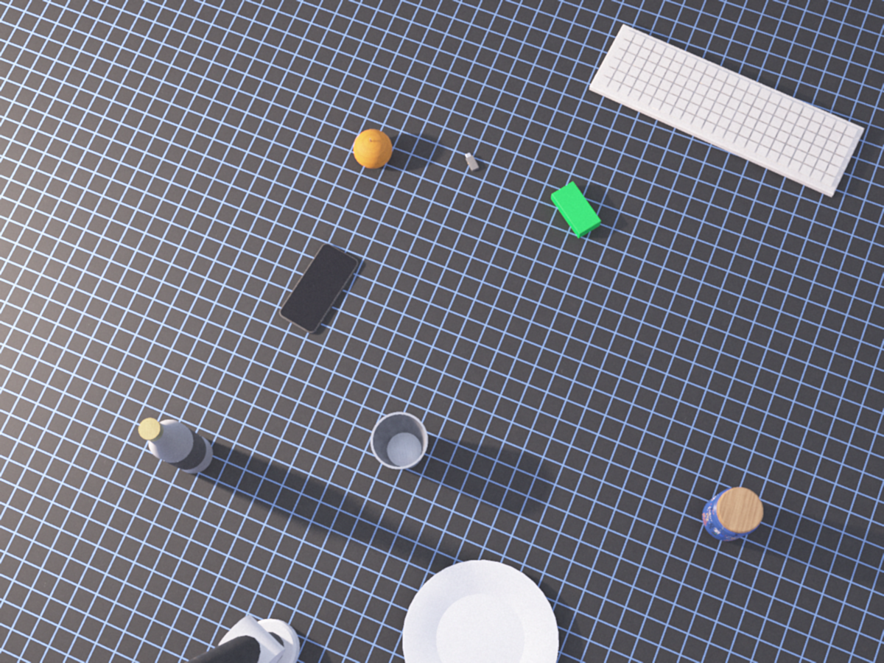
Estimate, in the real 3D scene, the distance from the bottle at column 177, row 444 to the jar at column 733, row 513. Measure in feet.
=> 2.6
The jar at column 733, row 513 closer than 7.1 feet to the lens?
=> yes
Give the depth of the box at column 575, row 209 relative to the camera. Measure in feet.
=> 6.0
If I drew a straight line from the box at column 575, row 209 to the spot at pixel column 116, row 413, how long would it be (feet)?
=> 2.7
